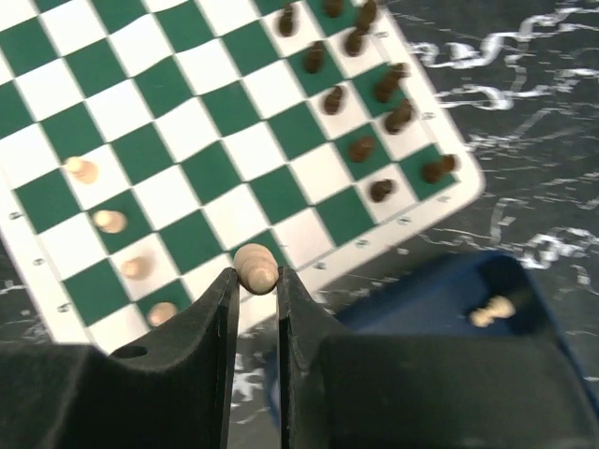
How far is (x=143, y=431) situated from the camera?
0.049m

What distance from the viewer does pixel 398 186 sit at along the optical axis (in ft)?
1.034

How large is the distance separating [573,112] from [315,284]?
259mm

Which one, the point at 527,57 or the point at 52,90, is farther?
the point at 527,57

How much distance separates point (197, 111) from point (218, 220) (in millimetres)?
83

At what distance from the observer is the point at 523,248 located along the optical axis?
32.7 cm

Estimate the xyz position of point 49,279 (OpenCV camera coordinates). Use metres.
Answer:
(-0.175, 0.038, 0.273)

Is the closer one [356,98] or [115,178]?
[115,178]

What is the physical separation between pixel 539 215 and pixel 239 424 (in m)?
0.281

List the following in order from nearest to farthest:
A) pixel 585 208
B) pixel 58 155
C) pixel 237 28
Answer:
pixel 58 155 → pixel 237 28 → pixel 585 208

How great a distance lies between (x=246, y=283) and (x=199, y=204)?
0.565 ft

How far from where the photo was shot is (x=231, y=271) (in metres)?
0.136

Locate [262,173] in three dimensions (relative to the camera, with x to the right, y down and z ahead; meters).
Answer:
(-0.028, -0.038, 0.301)

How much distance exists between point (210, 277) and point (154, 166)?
3.56 inches

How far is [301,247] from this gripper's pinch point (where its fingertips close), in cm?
15.2

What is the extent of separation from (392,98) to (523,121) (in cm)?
11.2

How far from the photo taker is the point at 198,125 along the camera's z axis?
29.8 cm

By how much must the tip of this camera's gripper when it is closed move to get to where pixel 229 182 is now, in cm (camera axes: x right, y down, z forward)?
(-3.6, -5.0, 14.8)

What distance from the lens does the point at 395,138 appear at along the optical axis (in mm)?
319

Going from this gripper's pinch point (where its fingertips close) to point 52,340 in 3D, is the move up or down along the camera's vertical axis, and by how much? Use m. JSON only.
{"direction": "down", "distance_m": 0.061}

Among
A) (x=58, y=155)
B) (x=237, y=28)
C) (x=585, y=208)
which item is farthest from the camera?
(x=585, y=208)

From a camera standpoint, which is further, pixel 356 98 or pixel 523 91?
pixel 523 91

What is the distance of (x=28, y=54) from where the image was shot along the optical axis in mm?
286

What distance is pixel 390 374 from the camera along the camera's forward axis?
0.107 ft

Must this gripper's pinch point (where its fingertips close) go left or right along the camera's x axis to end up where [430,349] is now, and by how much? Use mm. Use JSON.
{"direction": "right", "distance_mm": 27}

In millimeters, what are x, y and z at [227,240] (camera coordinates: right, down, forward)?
(-52, 12, 292)

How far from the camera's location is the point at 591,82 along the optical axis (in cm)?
35.1
